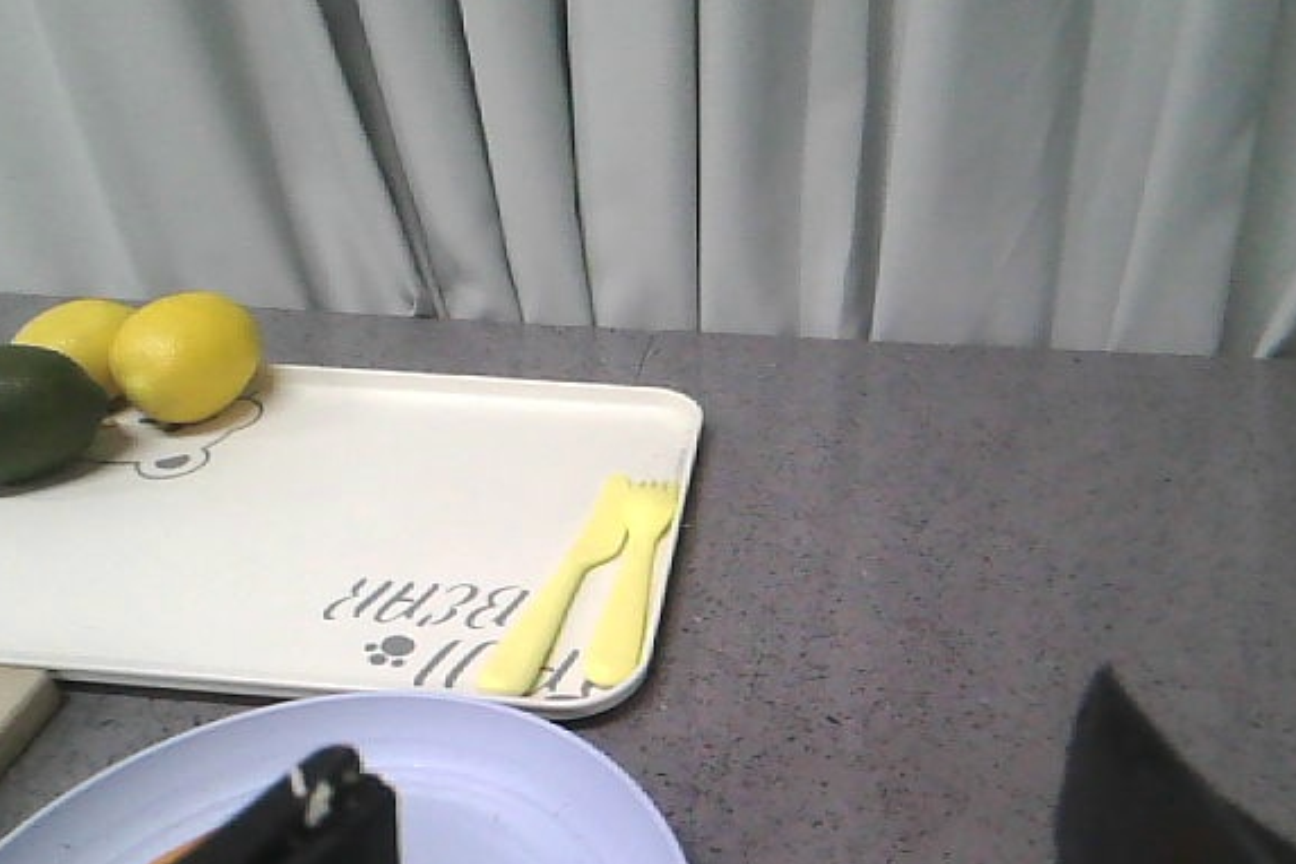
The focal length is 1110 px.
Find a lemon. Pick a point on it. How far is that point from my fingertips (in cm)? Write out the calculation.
Where the fingertips would meet: pixel (724, 818), depth ~ 11.7 cm
Lemon: pixel (188, 347), depth ~ 57.5 cm
Forward = object depth - fingertip depth = 57.5 - 11.7 = 45.8 cm
Right of the fingertips ~ -26.3 cm
Down from the fingertips ~ -11.7 cm
Straight-line distance = sqrt(forward**2 + right**2 + down**2) = sqrt(45.8**2 + (-26.3)**2 + (-11.7)**2) = 54.1 cm
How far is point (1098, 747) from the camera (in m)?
0.10
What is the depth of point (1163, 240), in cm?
66.2
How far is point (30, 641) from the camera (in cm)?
45.7
